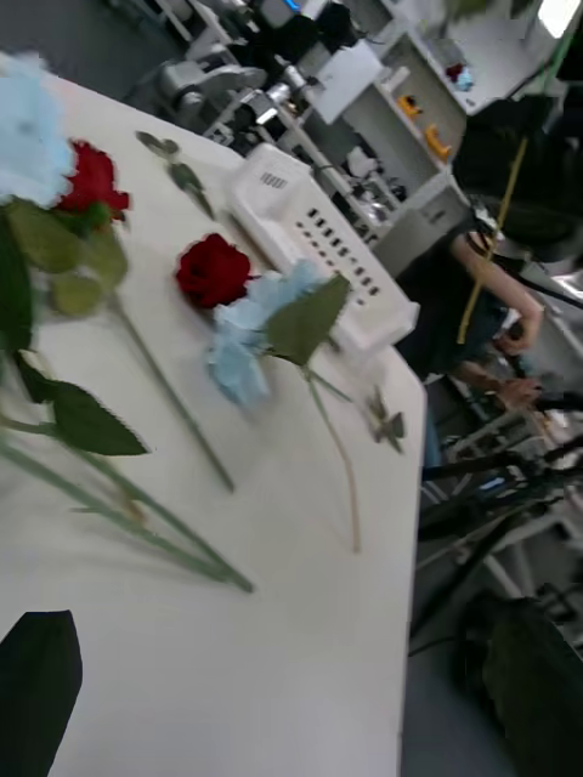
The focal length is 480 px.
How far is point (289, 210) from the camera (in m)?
0.95
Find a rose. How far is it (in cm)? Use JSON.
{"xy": [211, 271], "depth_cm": 47.6}
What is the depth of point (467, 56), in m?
4.65
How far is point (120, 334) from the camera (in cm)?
38.0
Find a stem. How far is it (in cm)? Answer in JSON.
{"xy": [115, 304], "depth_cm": 39.6}
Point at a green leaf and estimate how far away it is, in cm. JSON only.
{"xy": [79, 419], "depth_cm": 23.7}
